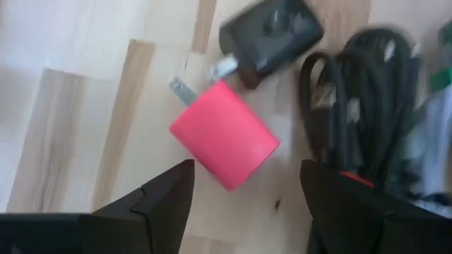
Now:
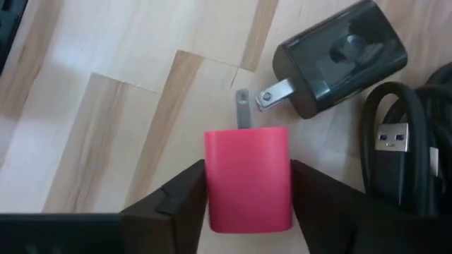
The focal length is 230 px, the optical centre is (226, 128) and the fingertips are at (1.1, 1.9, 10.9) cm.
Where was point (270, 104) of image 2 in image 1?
[220, 77]
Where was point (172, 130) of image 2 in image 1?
[134, 116]
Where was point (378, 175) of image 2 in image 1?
[315, 128]
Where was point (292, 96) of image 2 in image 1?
[239, 70]
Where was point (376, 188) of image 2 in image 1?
[315, 139]
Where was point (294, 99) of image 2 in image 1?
[240, 74]
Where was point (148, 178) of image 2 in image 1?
[116, 165]
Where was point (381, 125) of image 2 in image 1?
[314, 89]
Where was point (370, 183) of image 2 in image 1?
[310, 135]
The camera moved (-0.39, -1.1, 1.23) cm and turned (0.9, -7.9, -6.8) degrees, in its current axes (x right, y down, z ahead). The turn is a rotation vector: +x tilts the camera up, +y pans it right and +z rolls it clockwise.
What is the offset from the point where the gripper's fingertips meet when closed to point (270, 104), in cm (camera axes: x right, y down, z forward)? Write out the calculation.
Same point in image 1: (220, 77)
Lens distortion: small
Corrected for the turn = (220, 77) rotated by (-0.9, 7.9, 6.8) degrees = (258, 82)
Parallax in y = 82 - 104 = -22 px
Pixels from centre = 82 - 128 = -46 px
Depth = (focal length · move down - pixels from centre · move ahead) / parallax = (230 · (-1.1) - (-46) · 1.23) / (-22) = (-253 - (-56.58)) / (-22) = -196.42 / (-22) = 8.9 cm
Right of the camera = (x - centre x) · depth / focal length = (270 - 226) · 8.9 / 230 = 1.7 cm
Down from the camera = (y - centre y) · depth / focal length = (104 - 128) · 8.9 / 230 = -0.9 cm
From the fingertips = (right, down, depth) - fingertips = (1.7, -0.9, 8.9) - (1.1, 1.9, 10.9) = (0.6, -2.8, -2.0) cm
Between the fingers? no
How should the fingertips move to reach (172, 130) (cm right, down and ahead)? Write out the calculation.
Same point in image 1: (134, 116)
Lens distortion: small
Corrected for the turn = (134, 116) rotated by (-0.9, 7.9, 6.8) degrees = (171, 112)
Parallax in y = 112 - 130 = -18 px
Pixels from centre = 112 - 128 = -16 px
Depth = (focal length · move down - pixels from centre · move ahead) / parallax = (230 · (-1.1) - (-16) · 1.23) / (-18) = (-253 - (-19.68)) / (-18) = -233.32 / (-18) = 13.0 cm
Right of the camera = (x - centre x) · depth / focal length = (172 - 226) · 13.0 / 230 = -3.1 cm
Down from the camera = (y - centre y) · depth / focal length = (130 - 128) · 13.0 / 230 = 0.1 cm
From the fingertips = (right, down, depth) - fingertips = (-3.1, 0.1, 13.0) - (1.1, 1.9, 10.9) = (-4.2, -1.8, 2.1) cm
Between the fingers? no
